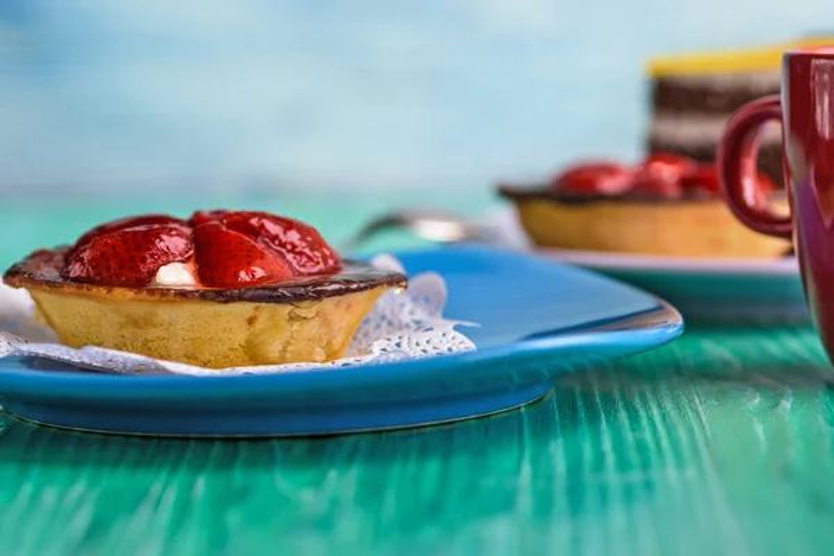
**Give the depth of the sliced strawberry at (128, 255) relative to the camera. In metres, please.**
0.429 metres

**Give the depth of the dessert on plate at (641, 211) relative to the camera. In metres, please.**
0.606 metres

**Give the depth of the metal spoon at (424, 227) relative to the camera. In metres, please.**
0.732 metres

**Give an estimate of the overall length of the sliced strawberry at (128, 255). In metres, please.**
0.032 metres

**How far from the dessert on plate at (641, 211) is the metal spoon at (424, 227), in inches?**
5.7 inches

